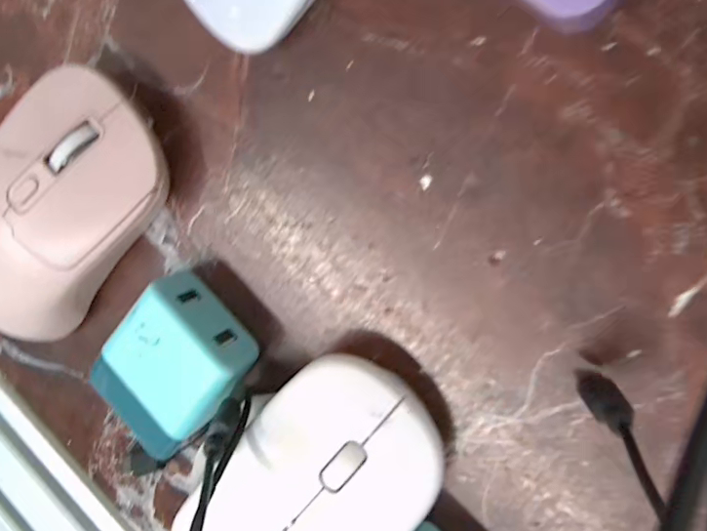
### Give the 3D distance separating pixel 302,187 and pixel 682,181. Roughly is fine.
Approximately 4 in

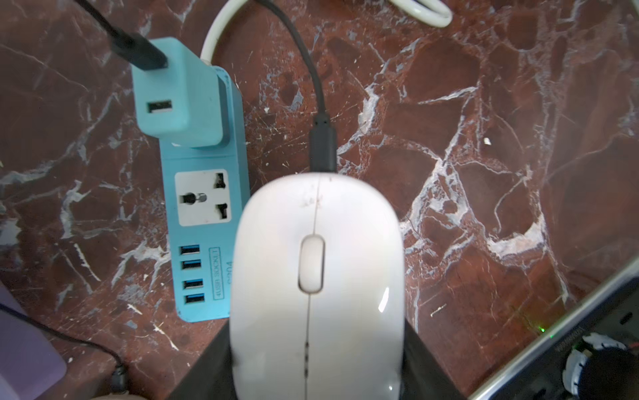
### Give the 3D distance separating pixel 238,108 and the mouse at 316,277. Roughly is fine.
Approximately 6 in

